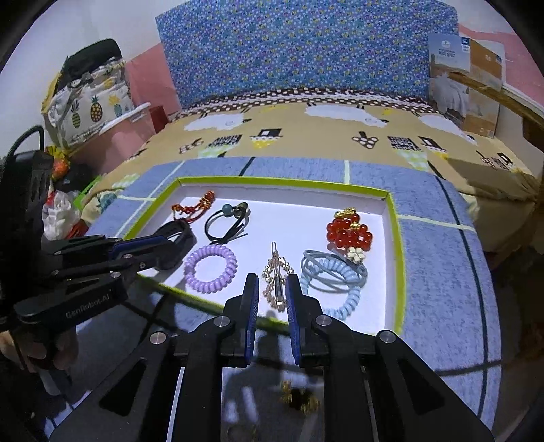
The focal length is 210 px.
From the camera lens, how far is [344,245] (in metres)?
0.177

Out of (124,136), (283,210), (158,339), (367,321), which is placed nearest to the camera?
(158,339)

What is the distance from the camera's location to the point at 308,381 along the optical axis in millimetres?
116

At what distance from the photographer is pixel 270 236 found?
0.710 ft

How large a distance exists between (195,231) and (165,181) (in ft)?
0.587

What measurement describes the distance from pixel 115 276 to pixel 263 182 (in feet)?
0.612

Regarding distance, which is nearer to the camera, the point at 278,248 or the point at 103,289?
the point at 103,289

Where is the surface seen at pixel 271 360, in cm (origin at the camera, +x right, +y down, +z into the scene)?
(0.1, 9.6, 13.1)

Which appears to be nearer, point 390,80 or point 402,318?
point 402,318

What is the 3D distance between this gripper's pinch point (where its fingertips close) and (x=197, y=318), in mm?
81

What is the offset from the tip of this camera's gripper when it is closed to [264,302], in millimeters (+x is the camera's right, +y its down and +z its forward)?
(-6, 25, 37)

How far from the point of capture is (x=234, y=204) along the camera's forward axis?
0.264 m

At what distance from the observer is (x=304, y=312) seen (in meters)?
0.086

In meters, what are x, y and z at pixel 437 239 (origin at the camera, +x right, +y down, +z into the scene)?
(0.184, 0.013, 0.176)

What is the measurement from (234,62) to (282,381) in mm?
1430

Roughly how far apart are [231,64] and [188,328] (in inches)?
54.55

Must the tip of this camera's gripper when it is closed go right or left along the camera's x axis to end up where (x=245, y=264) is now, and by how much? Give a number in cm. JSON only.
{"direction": "left", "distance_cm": 2.5}

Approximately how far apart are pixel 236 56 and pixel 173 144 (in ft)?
2.562

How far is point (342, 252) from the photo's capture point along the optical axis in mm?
176

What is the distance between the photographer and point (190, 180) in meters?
0.274

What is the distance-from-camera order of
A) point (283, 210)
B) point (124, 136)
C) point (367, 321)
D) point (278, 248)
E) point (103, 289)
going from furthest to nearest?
1. point (124, 136)
2. point (283, 210)
3. point (278, 248)
4. point (367, 321)
5. point (103, 289)

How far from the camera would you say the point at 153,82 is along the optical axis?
1060 mm

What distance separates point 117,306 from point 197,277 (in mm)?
106

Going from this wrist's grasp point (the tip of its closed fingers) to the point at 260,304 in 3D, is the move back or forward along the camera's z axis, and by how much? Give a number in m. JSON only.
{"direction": "forward", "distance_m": 0.036}

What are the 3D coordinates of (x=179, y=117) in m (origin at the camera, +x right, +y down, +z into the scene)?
(-0.543, -0.660, 1.039)

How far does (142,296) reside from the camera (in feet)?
0.592

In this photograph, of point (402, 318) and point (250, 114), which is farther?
point (250, 114)
